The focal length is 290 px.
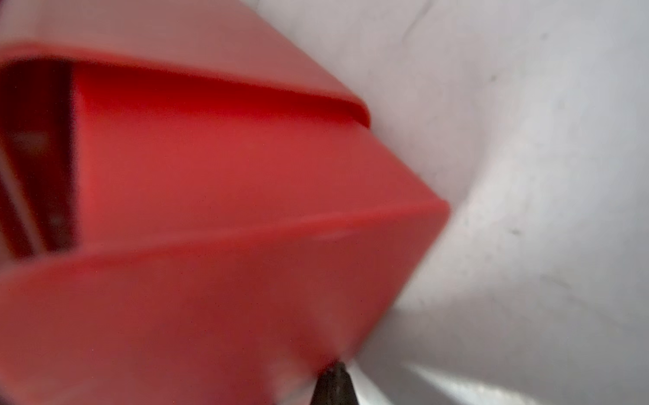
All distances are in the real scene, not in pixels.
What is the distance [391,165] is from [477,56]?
24mm

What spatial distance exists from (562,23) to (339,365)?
9.1cm

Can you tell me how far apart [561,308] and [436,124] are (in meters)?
0.041

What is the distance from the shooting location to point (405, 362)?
3.23 inches

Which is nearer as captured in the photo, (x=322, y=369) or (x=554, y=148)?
(x=554, y=148)

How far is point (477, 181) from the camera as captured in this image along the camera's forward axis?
5.7 cm

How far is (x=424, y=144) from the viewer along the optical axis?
0.066 meters

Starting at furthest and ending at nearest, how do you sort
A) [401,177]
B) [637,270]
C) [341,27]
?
1. [341,27]
2. [401,177]
3. [637,270]

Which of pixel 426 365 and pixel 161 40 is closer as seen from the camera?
pixel 161 40

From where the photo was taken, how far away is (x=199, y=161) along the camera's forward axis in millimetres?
46

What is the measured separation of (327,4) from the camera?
0.085 meters

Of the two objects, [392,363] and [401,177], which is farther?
[392,363]

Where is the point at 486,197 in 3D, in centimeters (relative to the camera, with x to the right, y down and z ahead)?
(3.2, -0.1, 5.7)

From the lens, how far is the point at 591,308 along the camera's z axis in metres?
0.045

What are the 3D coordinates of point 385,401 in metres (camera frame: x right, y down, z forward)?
(0.020, 0.061, 0.091)

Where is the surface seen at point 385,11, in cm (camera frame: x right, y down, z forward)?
(1.5, -4.2, 7.1)

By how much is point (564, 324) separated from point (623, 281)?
0.012 metres

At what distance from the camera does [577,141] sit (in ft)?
0.147

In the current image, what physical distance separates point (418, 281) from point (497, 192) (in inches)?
1.20

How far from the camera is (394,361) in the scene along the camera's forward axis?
0.282 ft

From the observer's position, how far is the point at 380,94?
0.074 metres

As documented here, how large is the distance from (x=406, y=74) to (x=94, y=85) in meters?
0.059

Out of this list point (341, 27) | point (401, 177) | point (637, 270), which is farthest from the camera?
point (341, 27)
